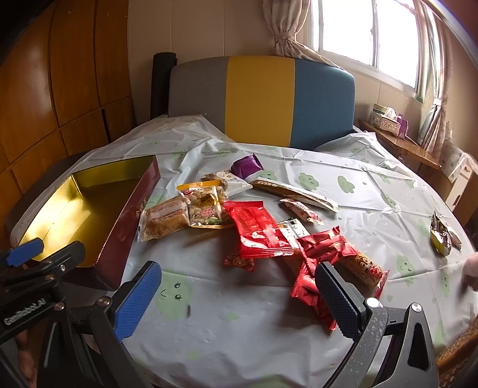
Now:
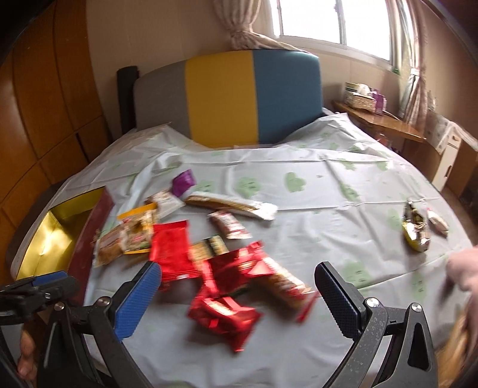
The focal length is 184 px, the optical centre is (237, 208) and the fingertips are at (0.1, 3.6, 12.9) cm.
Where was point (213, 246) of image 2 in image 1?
[295, 227]
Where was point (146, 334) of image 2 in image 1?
[225, 321]
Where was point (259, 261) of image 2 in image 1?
[345, 242]
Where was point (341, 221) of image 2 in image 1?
[387, 222]
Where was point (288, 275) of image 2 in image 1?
[367, 257]
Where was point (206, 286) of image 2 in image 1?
[306, 263]
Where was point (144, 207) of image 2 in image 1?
[207, 182]
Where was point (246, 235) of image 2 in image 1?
[320, 222]
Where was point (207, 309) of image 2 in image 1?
[309, 286]
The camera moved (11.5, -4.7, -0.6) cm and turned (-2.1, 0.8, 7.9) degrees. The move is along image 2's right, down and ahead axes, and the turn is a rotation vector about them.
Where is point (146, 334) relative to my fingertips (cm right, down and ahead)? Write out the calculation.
In image 1: (225, 321)
Lens distortion: too large to triangulate
Depth ≈ 17.1 cm
Right of the camera ≈ -11.5 cm
Down from the camera ≈ 16.1 cm
Offset = (right, down, depth) - fingertips = (-11.5, 16.1, 17.1) - (0.1, 3.6, 12.9) = (-11.6, 12.5, 4.2) cm
Between the fingers? no
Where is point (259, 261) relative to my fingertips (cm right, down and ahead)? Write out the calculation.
In image 1: (345, 242)
Lens distortion: too large to triangulate
Depth ≈ 21.7 cm
Right of the camera = (x - centre x) * depth / focal length = (259 - 237) * 21.7 / 184 = 2.6 cm
Down from the camera = (y - centre y) * depth / focal length = (261 - 208) * 21.7 / 184 = 6.3 cm
Offset = (right, down, depth) - fingertips = (2.6, 6.3, 21.7) - (0.1, 3.6, 12.9) = (2.5, 2.7, 8.8) cm
Between the fingers? no
